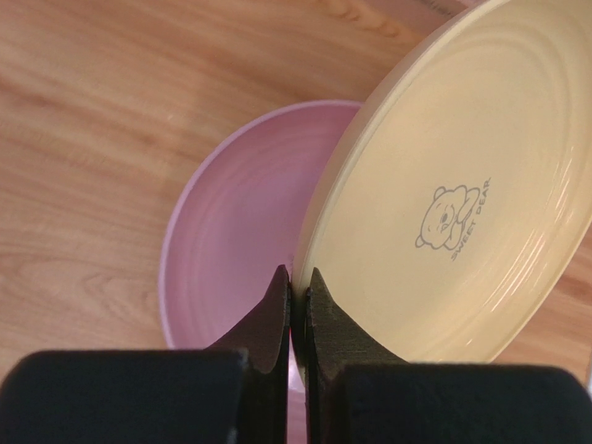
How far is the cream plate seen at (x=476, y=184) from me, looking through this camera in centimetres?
roughly 17.4 cm
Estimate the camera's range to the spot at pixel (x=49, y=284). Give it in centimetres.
roughly 20.6 cm
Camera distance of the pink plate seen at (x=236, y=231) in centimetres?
roughly 23.1 cm
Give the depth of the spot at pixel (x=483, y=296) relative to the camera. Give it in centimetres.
roughly 20.6 cm
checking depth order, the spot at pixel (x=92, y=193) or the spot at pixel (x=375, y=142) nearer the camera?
the spot at pixel (x=375, y=142)
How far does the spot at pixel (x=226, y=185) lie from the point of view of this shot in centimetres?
roughly 23.1 cm
